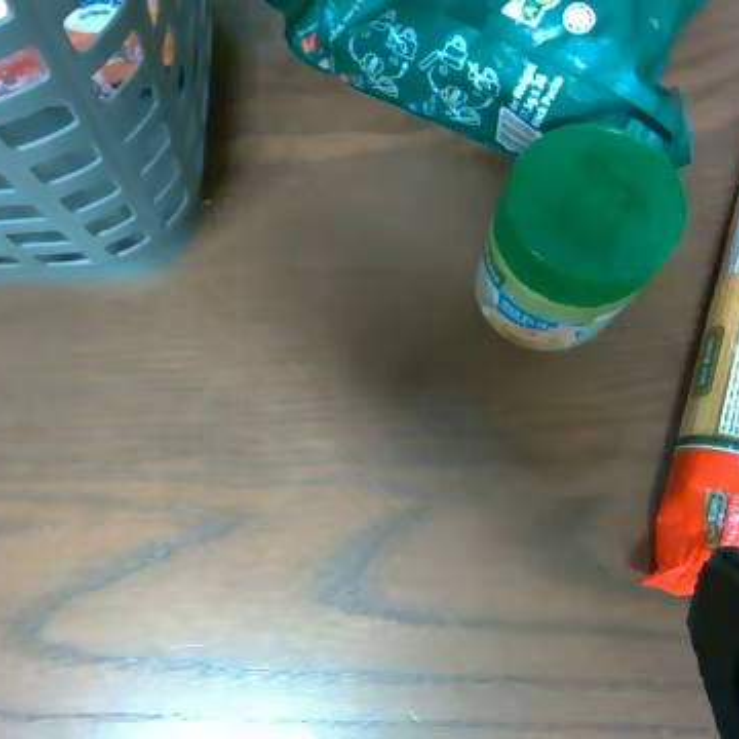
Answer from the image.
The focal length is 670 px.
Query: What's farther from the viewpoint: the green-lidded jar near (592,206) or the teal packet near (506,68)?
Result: The teal packet is farther.
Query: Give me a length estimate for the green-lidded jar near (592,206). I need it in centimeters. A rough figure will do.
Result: Around 9cm long.
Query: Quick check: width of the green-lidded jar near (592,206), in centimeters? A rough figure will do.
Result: About 6cm.
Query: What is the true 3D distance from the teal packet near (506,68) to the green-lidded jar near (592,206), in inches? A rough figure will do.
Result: Straight line: 3in.
